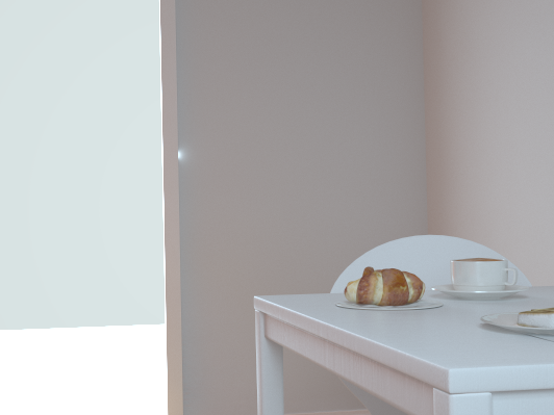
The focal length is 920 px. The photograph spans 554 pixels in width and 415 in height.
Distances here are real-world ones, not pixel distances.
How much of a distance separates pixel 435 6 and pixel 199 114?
3.68ft

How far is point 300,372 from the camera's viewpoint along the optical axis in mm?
4034

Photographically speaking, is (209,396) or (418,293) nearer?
(418,293)

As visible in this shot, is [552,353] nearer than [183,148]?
Yes

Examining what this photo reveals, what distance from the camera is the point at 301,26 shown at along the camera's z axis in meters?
4.05

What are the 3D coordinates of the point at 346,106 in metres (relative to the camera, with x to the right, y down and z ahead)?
(0.30, -0.44, 4.10)

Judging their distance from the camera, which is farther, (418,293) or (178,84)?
(178,84)

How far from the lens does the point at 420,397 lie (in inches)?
38.6

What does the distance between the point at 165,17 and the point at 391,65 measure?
3.38 ft

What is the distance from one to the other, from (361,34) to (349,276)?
2.34 meters

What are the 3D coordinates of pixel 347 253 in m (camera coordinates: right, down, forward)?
(0.30, 0.20, 4.09)

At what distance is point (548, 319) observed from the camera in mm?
1140

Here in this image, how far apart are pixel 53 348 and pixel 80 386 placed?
3.29 m

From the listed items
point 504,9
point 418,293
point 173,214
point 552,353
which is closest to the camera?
point 552,353

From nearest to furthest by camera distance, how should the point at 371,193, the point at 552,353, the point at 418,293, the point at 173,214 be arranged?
the point at 552,353
the point at 418,293
the point at 173,214
the point at 371,193

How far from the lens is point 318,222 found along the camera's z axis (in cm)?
406

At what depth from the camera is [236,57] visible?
13.1 feet

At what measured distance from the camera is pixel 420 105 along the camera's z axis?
4.19 metres

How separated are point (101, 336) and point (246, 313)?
11.9 m

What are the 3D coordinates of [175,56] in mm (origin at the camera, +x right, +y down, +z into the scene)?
(-431, -641, 3885)

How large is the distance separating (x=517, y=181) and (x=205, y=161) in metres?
1.28

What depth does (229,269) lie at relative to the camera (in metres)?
3.96

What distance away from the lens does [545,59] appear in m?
3.21
